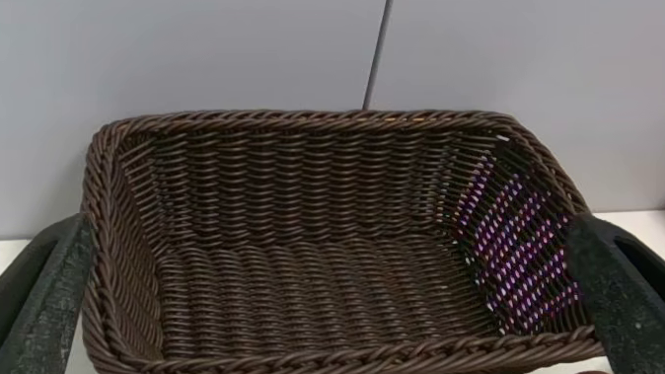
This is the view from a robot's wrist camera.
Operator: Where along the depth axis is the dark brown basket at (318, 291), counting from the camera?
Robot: 17.5 in
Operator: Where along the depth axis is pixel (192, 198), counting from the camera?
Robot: 17.2 in
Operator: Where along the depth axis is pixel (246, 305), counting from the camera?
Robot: 16.7 in
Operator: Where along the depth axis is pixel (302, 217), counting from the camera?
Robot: 18.4 in
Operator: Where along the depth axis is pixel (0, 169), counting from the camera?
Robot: 16.1 in
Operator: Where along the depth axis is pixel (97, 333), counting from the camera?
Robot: 11.3 in
